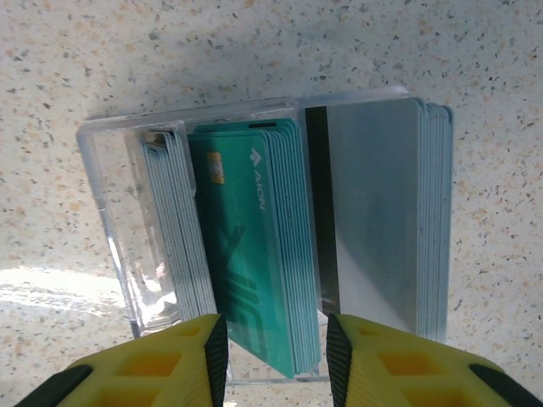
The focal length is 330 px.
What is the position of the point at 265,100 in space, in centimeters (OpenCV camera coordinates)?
(-0.3, -4.8, 15.0)

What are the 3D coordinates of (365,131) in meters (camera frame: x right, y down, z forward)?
(0.028, -0.023, 0.100)

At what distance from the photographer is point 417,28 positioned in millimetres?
150

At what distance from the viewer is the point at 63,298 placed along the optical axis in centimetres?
16.5

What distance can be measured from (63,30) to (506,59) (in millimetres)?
200

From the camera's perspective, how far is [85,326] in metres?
0.170

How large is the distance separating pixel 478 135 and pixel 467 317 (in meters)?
0.109

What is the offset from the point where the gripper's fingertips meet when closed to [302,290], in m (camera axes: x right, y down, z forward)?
(0.008, -0.009, 0.011)

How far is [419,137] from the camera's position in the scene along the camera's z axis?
8.2cm

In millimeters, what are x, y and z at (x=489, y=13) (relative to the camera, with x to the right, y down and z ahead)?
(100, -89, 152)

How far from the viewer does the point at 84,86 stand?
0.459 ft

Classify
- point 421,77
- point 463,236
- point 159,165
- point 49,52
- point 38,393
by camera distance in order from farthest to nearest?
point 463,236 → point 421,77 → point 49,52 → point 159,165 → point 38,393

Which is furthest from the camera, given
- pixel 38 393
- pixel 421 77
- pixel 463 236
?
pixel 463 236

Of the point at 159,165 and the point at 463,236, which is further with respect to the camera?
the point at 463,236

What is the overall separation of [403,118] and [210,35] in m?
0.096

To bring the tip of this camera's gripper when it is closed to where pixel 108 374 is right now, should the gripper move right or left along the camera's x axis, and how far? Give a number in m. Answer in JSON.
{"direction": "left", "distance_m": 0.032}

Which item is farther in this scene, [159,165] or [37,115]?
[37,115]

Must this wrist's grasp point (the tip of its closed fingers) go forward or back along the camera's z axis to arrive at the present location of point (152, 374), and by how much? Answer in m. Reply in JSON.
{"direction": "back", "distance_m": 0.021}

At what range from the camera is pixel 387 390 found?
5.6 centimetres

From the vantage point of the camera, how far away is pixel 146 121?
0.475 ft

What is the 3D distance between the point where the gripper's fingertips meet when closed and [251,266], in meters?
0.023

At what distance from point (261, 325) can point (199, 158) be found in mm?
62

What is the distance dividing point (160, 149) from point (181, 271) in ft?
0.128

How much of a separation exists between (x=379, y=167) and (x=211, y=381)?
72 millimetres

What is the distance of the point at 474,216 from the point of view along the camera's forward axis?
180 millimetres

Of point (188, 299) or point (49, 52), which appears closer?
point (188, 299)

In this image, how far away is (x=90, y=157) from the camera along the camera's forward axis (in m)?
0.148
